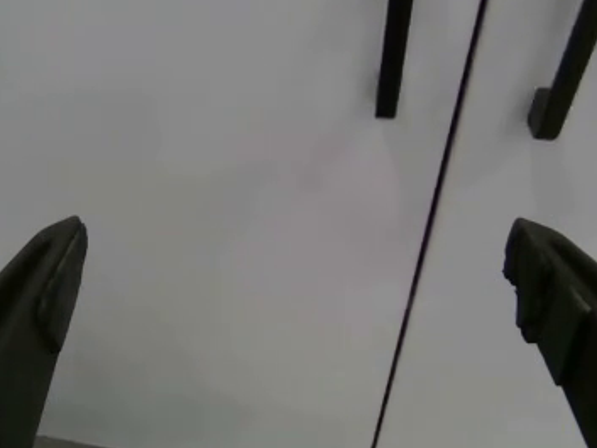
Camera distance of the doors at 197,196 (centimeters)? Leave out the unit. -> 36.7
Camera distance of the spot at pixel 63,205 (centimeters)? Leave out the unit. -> 39.1
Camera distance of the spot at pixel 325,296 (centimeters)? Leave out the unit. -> 41.4
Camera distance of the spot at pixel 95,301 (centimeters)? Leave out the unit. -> 46.3
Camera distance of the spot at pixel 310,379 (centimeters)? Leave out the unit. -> 49.2
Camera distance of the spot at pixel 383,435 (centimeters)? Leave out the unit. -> 54.0
